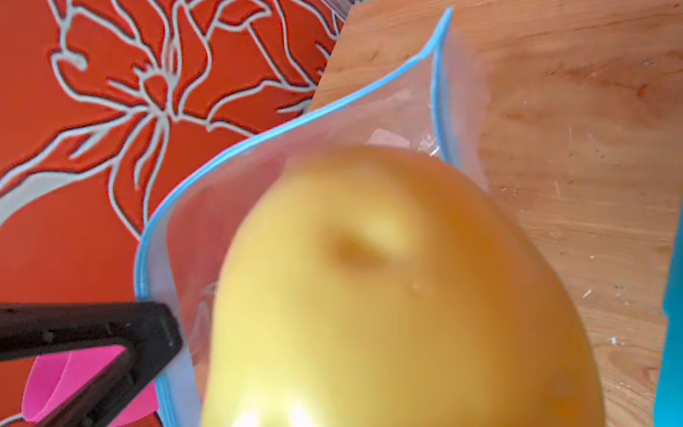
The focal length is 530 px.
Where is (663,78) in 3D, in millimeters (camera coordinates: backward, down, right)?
(-344, -87, 223)

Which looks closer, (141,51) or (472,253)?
(472,253)

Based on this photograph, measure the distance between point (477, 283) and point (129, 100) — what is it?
0.62 meters

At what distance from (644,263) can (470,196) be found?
278 millimetres

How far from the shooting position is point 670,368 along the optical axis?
18.5 centimetres

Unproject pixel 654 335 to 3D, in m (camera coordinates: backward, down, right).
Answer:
(-0.287, 0.066, 0.181)

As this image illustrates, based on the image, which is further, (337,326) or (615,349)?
(615,349)

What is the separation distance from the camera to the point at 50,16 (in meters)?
0.57

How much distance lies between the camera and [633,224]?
0.32 meters

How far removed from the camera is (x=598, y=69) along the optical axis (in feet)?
1.27

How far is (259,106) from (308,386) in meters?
0.67

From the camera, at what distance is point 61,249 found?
60.1 cm

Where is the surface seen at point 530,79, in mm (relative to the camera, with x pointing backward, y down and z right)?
(-433, -106, 161)

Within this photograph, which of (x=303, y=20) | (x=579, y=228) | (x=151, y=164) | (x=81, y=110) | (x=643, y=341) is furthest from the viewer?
(x=303, y=20)

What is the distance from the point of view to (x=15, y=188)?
1.878 feet

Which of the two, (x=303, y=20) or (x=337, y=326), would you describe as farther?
(x=303, y=20)

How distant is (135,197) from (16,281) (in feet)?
0.45

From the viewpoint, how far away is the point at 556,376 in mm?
73

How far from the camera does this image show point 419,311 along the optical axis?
0.07 m

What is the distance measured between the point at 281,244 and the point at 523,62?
42.4 cm

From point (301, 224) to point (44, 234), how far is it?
590 millimetres

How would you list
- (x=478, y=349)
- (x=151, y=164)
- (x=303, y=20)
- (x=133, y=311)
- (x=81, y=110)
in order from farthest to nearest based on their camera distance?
(x=303, y=20), (x=151, y=164), (x=81, y=110), (x=133, y=311), (x=478, y=349)

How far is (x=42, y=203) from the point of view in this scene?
586mm
